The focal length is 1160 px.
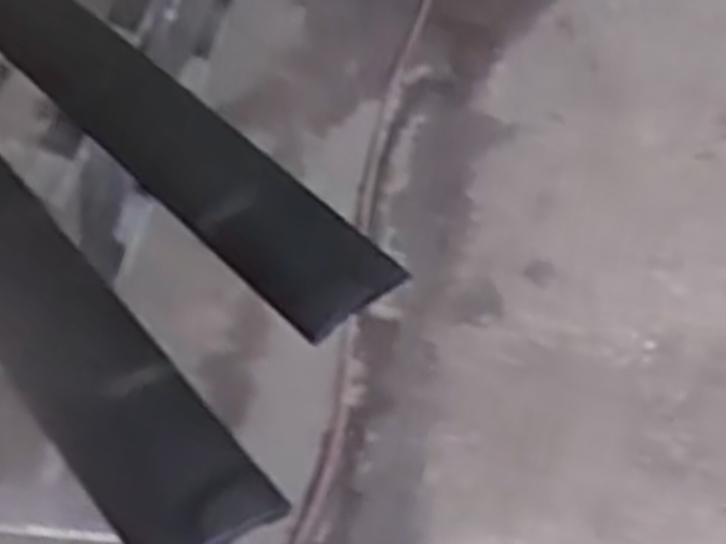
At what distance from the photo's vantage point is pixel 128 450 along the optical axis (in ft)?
3.311

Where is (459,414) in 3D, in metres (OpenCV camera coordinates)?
(0.137, 0.201, 1.619)

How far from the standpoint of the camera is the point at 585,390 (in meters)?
1.629

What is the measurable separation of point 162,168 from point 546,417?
25.85 inches

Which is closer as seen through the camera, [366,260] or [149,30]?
[366,260]

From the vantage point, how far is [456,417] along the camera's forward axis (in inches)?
63.62

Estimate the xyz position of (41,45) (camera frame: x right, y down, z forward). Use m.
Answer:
(-0.384, -0.270, 1.413)

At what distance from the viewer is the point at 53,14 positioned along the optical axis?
145.6 cm

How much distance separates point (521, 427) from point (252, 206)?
0.563 m

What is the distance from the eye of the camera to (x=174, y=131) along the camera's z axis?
1.308 metres

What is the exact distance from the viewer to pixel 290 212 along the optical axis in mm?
1252

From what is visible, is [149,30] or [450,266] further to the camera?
[450,266]

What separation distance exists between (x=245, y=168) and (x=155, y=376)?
29.8 centimetres

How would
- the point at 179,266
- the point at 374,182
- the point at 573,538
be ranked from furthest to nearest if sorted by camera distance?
the point at 374,182
the point at 179,266
the point at 573,538

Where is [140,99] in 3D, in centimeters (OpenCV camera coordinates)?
(-25.1, -19.4, 132.6)

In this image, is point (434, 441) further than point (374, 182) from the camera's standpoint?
No

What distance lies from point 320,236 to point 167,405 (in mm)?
273

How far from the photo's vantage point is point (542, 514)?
1.518m

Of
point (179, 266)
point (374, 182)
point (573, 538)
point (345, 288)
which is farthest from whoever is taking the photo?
point (374, 182)

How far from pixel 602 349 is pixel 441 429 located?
0.897 feet

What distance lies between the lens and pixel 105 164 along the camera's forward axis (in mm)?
1369

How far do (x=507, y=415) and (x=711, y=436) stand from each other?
27.9 cm

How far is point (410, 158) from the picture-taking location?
6.707 ft
